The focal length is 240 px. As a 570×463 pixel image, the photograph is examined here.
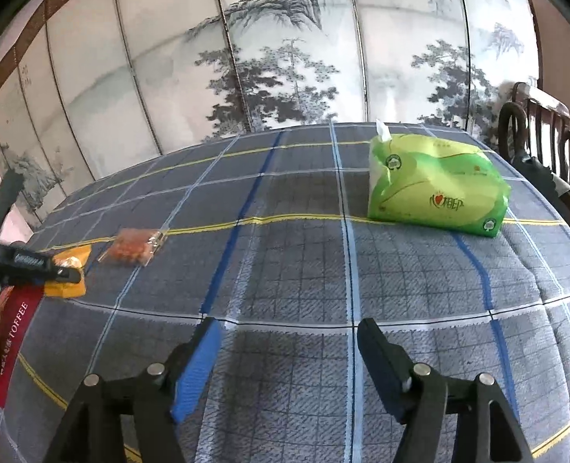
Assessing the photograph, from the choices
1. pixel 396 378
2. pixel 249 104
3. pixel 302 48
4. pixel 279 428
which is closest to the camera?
pixel 396 378

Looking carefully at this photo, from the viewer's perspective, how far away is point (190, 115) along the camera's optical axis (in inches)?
36.06

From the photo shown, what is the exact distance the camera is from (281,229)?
0.214 m

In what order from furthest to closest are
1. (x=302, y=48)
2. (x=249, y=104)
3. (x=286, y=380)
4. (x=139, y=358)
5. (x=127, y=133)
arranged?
(x=127, y=133), (x=249, y=104), (x=302, y=48), (x=139, y=358), (x=286, y=380)

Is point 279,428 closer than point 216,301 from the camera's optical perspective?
Yes

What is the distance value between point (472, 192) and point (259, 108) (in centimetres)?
90.1

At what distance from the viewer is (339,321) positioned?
0.137 metres

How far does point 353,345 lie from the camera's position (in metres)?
0.123

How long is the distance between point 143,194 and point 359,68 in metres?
0.897

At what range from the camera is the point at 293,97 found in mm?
857

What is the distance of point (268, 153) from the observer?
383mm

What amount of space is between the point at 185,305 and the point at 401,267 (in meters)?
0.162

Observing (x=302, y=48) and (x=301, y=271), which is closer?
(x=301, y=271)

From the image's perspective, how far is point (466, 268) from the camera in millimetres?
141

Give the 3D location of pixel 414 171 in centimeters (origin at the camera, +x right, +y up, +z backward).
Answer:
(10.4, 5.1, -17.1)

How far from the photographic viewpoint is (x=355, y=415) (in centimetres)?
9.2

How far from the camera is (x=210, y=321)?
9.5 cm

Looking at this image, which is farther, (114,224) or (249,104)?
(249,104)

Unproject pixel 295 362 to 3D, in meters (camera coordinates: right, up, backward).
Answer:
(0.006, -0.073, -0.121)

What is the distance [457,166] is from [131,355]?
30.3 centimetres

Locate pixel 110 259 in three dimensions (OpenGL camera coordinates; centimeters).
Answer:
(-21.4, -2.9, -23.8)

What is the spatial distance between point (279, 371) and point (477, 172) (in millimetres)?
213

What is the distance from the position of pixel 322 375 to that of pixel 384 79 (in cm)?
105.3
